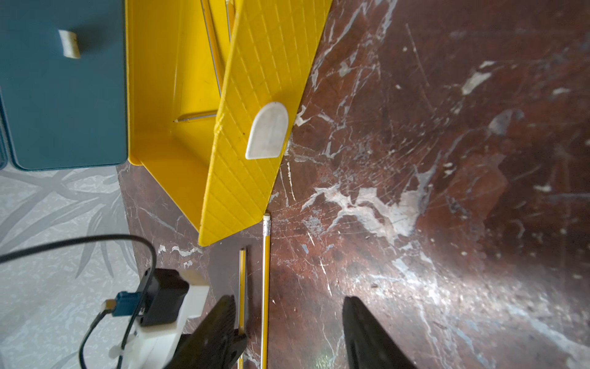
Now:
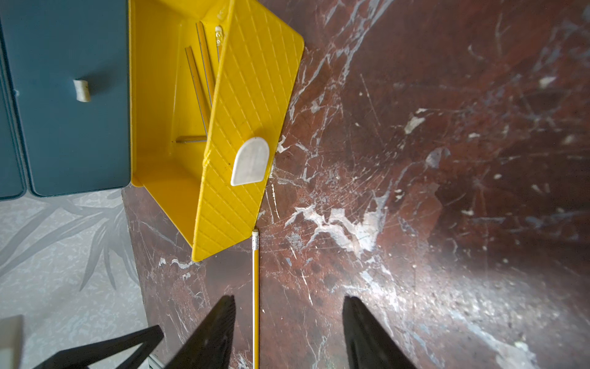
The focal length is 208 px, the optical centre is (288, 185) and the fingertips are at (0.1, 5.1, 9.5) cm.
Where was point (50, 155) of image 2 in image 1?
[33, 122]
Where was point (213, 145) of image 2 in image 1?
[226, 107]
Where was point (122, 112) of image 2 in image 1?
[118, 76]
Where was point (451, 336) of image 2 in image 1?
[508, 334]
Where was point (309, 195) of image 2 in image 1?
[333, 173]
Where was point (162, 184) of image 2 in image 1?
[162, 163]
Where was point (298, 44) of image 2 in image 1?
out of view
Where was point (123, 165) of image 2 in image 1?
[119, 140]
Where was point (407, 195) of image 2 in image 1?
[460, 170]
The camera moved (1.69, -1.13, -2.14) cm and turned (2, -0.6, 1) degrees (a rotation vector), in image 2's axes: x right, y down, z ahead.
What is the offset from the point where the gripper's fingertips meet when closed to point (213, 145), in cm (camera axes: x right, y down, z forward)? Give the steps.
Same point in image 1: (226, 107)
Lens distortion: small, but non-square pixels can throw off triangulation
Depth by eye ≈ 14.4 cm
Right of the camera ≈ -5.2 cm
Down from the camera ≈ -2.6 cm
From the fingertips = (right, down, depth) − fingertips = (-5.2, -2.6, 14.4) − (0.1, 5.1, 9.5) = (-5.3, -7.7, 4.9) cm
Would the fingertips close on that exact spot? no
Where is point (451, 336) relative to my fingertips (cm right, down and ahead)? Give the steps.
Same point in image 1: (508, 334)
Lens distortion: small
Without the rotation = (508, 334) rotated by (-2, 0.6, -1) degrees = (521, 343)
Parallax in x = 521 − 451 = 70 px
Pixels from centre = 521 − 288 = 233 px
Depth = (focal length × move right − pixels from centre × move ahead) ÷ parallax = (208 × 1.69 − 233 × (-2.14)) ÷ 70 = (351.52 − (-498.62)) ÷ 70 = 850.14 ÷ 70 = 12.1 cm
Right of the camera ≈ 9.6 cm
Down from the camera ≈ 8.2 cm
From the fingertips = (right, down, depth) − fingertips = (9.6, 8.2, 12.1) − (0.1, 5.1, 9.5) = (9.5, 3.1, 2.6) cm
Would the fingertips close on that exact spot? no
